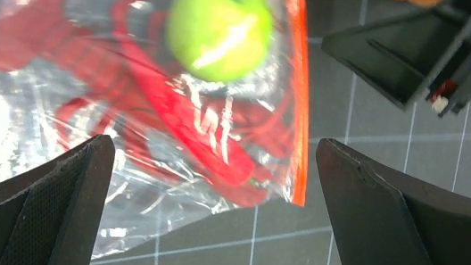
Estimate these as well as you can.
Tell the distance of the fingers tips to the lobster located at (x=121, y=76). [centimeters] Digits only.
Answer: 15.0
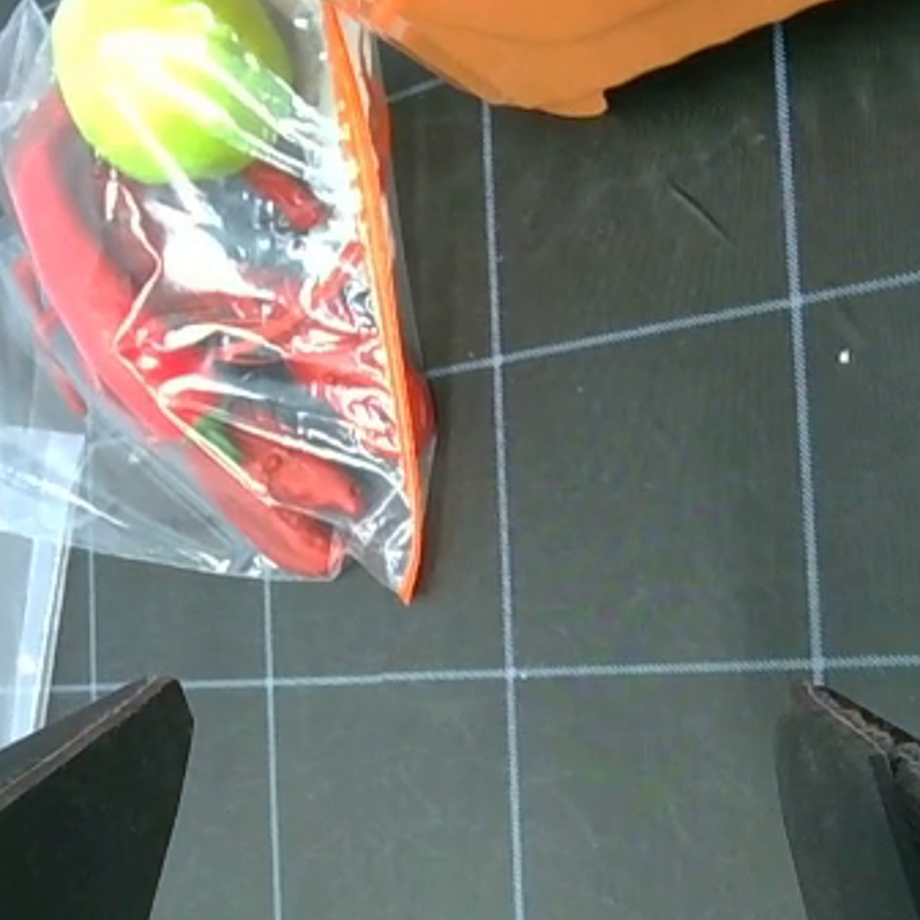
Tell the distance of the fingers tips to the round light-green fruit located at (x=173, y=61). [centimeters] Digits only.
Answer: 30.4
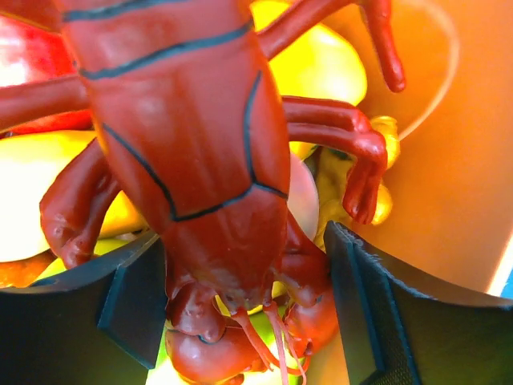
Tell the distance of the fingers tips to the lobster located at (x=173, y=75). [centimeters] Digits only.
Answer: 9.6
